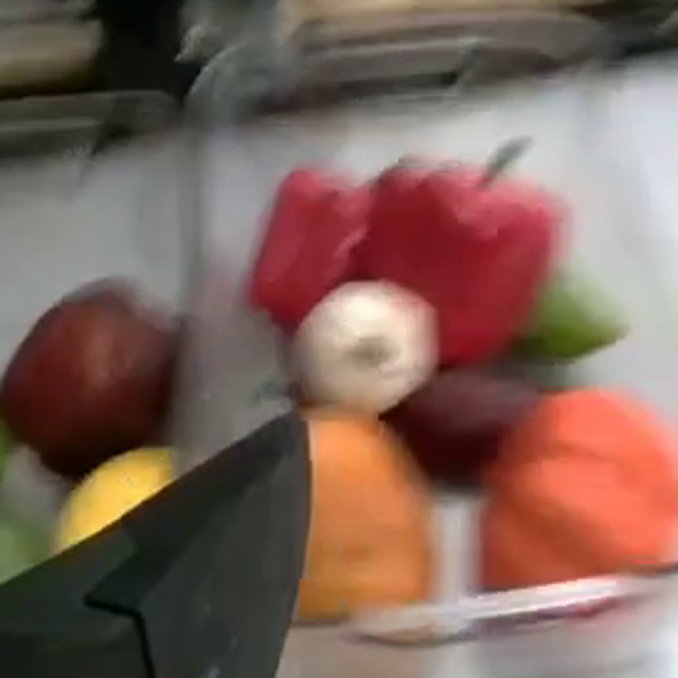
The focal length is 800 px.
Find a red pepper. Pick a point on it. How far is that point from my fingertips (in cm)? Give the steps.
Where the fingertips would meet: at (505, 449), depth ≈ 10.9 cm
Red pepper: at (315, 226), depth ≈ 31.9 cm
Ahead = object depth − fingertip depth = 31.9 − 10.9 = 21.0 cm
Right of the fingertips ≈ -5.5 cm
Down from the fingertips ≈ -5.3 cm
Straight-line distance = √(ahead² + right² + down²) = √(21.0² + (-5.5)² + (-5.3)²) = 22.3 cm
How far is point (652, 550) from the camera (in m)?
0.234
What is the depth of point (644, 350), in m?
0.366
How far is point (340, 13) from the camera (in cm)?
55.1
